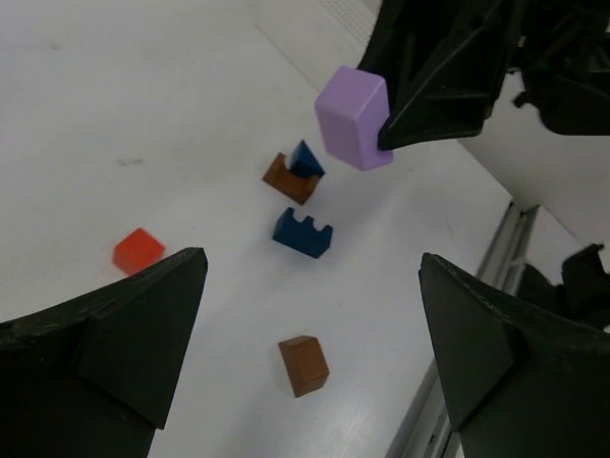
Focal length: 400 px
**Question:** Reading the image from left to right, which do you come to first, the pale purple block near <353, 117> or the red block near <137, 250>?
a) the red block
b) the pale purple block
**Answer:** a) the red block

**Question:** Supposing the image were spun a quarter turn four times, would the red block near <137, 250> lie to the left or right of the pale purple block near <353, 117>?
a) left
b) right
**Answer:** a) left

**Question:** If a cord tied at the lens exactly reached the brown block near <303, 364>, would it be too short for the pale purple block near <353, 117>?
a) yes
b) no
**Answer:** b) no

